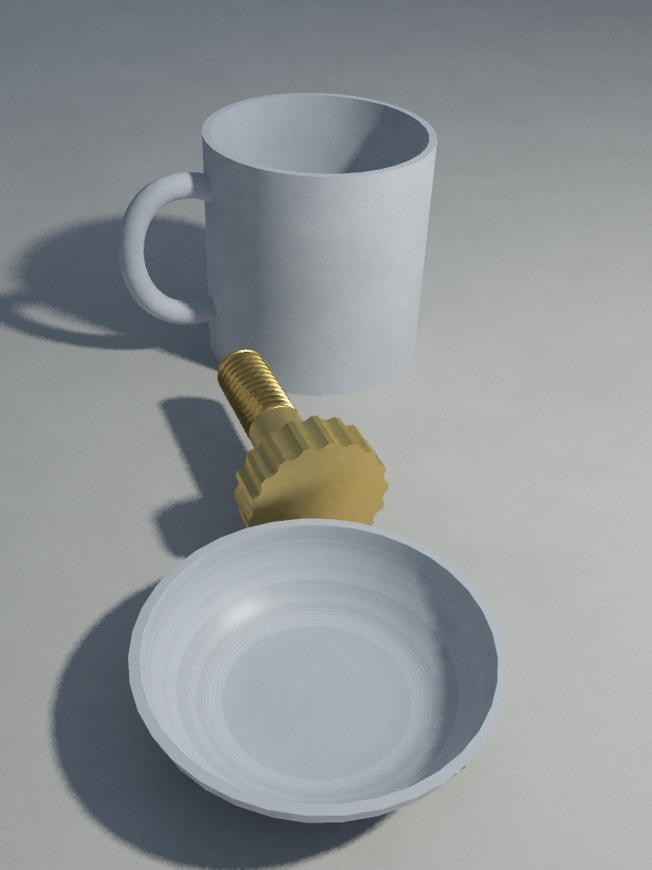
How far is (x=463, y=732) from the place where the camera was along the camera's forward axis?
25.8 cm

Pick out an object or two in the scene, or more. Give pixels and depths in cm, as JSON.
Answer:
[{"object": "mug", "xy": [303, 236], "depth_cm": 36.4}, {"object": "bowl", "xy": [318, 669], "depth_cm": 28.7}]

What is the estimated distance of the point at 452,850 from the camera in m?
0.25

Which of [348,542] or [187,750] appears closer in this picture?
[187,750]

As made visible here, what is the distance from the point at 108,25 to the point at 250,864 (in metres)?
0.76

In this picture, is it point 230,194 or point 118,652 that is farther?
point 230,194

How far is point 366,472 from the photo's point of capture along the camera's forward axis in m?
0.31

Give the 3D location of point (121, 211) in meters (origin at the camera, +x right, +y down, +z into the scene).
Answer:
(-0.111, -0.122, 0.539)

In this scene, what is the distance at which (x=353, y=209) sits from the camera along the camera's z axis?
359 mm

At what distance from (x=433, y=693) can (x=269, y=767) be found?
0.05m

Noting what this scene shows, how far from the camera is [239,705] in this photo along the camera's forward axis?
276 mm

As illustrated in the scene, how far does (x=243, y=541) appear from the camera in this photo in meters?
0.30

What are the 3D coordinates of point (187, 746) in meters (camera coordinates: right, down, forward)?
(-0.036, 0.080, 0.253)

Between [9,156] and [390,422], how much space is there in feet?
1.11

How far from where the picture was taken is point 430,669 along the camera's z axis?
0.934 feet

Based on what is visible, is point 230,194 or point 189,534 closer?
point 189,534

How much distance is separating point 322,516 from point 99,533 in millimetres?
77

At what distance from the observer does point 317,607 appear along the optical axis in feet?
1.00
